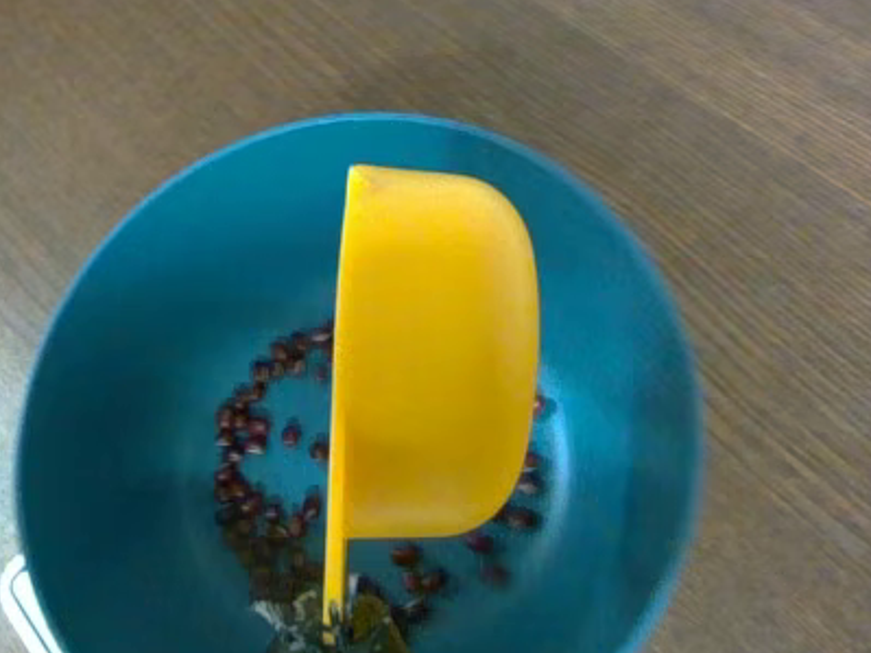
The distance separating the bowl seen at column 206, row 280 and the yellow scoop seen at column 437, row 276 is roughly 132 millimeters.
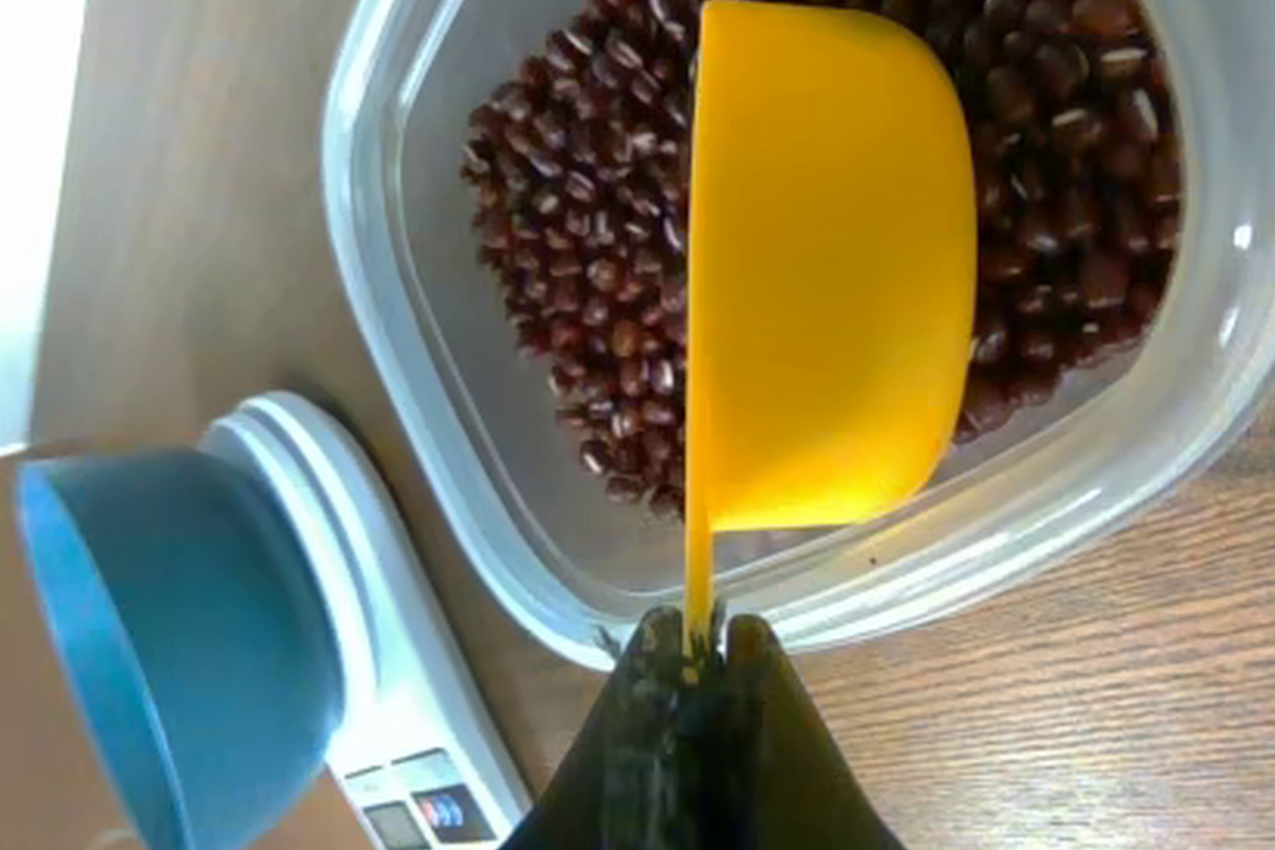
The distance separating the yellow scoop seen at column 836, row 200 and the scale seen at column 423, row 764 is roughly 356 millimeters.
